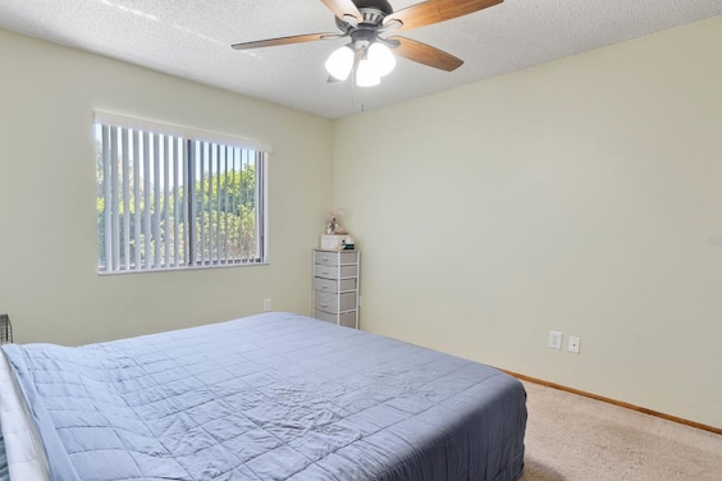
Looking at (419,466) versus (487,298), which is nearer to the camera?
(419,466)

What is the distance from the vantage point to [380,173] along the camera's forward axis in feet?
13.7

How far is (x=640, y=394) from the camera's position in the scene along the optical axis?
2.68m

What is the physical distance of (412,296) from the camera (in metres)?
3.93

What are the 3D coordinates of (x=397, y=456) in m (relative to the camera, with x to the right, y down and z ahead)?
(0.11, 0.65, 1.17)

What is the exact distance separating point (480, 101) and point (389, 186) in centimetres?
119

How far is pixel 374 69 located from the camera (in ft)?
6.42

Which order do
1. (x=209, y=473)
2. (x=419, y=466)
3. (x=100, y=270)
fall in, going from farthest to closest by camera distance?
1. (x=100, y=270)
2. (x=419, y=466)
3. (x=209, y=473)

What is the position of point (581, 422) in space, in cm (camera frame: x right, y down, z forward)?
(138, 114, 247)

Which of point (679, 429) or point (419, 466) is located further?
point (679, 429)

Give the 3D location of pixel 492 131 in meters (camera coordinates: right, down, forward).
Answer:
(1.12, -0.94, 3.36)

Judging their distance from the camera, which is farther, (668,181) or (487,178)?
(487,178)

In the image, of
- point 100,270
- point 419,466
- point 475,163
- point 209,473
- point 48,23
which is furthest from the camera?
point 475,163

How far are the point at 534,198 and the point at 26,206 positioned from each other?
12.3ft

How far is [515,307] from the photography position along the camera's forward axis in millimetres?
3239

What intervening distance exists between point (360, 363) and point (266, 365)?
0.44 metres

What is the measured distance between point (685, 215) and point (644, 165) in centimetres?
40

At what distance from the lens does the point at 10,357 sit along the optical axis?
1.42 metres

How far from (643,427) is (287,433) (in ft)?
7.78

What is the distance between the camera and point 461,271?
355cm

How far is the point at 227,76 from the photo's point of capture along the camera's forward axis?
323 cm

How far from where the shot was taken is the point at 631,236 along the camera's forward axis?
2.70m

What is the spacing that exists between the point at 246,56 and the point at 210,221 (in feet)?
4.98
